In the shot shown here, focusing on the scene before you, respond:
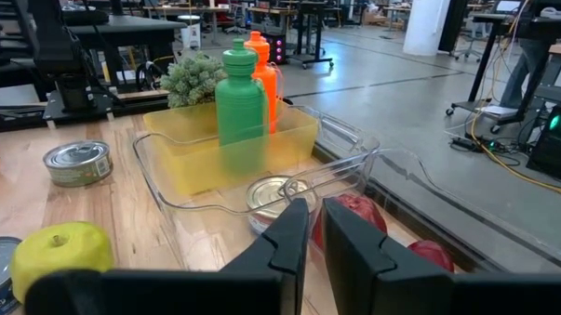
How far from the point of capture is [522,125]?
2593mm

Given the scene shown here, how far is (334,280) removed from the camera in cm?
8.7

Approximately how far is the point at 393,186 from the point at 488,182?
2.119 m

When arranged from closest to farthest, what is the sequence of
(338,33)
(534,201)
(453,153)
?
(534,201) < (453,153) < (338,33)

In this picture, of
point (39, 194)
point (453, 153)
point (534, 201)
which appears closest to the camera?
point (39, 194)

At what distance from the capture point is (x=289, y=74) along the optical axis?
4555 millimetres

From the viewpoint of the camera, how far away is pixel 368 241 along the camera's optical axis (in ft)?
0.233

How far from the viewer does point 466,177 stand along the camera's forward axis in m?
2.136

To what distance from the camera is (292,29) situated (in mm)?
5505

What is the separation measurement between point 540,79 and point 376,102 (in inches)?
59.03

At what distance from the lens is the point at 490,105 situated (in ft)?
10.139

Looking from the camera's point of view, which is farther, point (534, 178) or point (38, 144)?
point (534, 178)

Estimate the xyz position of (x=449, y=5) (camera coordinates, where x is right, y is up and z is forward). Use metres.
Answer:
(3.289, 2.960, 5.762)

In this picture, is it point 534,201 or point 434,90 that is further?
point 434,90

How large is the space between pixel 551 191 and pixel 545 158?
356 mm

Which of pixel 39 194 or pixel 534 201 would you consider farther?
pixel 534 201

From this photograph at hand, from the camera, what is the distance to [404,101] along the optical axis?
3.603m

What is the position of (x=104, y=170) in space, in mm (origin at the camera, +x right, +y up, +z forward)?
(-269, -20, 466)

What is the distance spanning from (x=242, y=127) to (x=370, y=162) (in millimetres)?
196

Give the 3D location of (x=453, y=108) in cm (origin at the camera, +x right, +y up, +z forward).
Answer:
(188.1, 53.6, 322.9)

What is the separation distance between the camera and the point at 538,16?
8.009ft

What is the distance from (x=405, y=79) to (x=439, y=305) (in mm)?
5008

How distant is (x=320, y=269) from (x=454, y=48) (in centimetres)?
700.1
